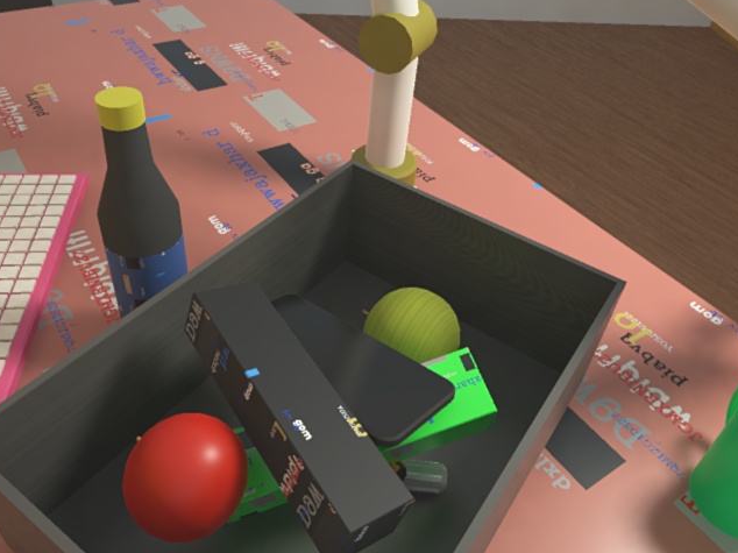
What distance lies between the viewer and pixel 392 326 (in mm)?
511

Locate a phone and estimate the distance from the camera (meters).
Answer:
(367, 373), 0.438 meters

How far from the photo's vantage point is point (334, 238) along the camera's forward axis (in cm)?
63.3

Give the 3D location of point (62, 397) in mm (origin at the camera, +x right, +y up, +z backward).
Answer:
(-193, -76, -414)

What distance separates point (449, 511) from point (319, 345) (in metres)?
0.155

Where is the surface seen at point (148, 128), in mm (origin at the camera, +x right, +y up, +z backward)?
(-285, 191, -840)

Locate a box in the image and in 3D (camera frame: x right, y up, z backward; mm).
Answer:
(297, 422), at (-41, -83, -378)

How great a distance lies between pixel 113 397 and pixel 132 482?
0.108 meters

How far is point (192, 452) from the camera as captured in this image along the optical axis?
1.193 ft

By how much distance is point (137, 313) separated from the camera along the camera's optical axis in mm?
440

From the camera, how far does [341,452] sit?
1.223ft

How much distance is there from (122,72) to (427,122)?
45.3 centimetres

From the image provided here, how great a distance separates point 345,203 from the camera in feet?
2.030

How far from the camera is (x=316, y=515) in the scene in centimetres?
35.9

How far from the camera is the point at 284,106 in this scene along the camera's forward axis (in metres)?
0.912

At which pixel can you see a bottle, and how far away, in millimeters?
(136, 205), 465 millimeters
